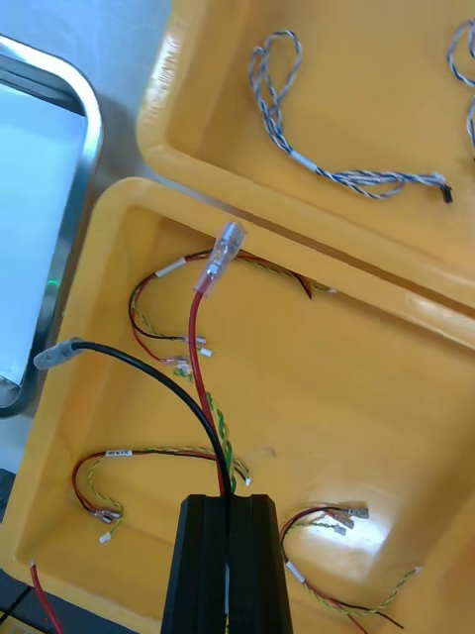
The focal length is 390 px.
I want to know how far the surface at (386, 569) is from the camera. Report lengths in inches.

12.9 inches.

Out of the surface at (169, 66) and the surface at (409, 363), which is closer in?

The surface at (169, 66).

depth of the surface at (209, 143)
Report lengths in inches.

10.2 inches.

